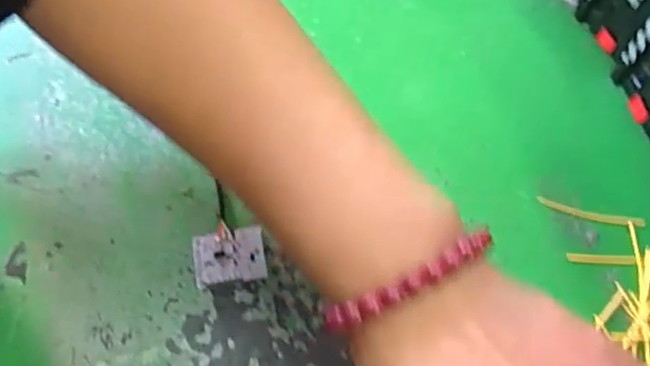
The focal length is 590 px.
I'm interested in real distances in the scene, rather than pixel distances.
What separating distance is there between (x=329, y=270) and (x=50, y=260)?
0.498 feet

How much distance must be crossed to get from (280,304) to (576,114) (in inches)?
7.49

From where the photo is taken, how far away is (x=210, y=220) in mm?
284

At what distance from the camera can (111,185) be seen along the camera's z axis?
293 mm

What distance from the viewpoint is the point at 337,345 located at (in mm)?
260

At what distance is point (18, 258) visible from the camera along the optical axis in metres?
0.27

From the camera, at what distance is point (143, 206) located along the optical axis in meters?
0.29

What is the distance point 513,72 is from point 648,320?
14.7cm

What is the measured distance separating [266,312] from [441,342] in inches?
4.04

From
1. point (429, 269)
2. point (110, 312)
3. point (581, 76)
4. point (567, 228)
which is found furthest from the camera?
point (581, 76)

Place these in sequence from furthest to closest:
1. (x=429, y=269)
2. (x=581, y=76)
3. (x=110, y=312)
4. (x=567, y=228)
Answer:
(x=581, y=76) → (x=567, y=228) → (x=110, y=312) → (x=429, y=269)

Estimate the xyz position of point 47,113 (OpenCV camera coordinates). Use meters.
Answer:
(-0.145, -0.036, 0.310)

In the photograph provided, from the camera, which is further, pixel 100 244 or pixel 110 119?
pixel 110 119

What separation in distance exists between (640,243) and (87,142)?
0.922ft

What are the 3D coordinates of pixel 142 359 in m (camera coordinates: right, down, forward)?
(-0.079, 0.077, 0.256)

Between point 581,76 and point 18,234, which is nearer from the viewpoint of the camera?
point 18,234

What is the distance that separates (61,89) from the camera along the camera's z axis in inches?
12.41

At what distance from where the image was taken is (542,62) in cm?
33.7

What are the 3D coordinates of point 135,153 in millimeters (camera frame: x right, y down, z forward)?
(-96, -15, 299)

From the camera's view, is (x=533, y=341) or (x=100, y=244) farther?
(x=100, y=244)

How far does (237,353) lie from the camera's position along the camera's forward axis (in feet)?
0.85

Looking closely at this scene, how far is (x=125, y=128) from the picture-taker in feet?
1.00

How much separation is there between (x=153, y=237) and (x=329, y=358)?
10.0cm
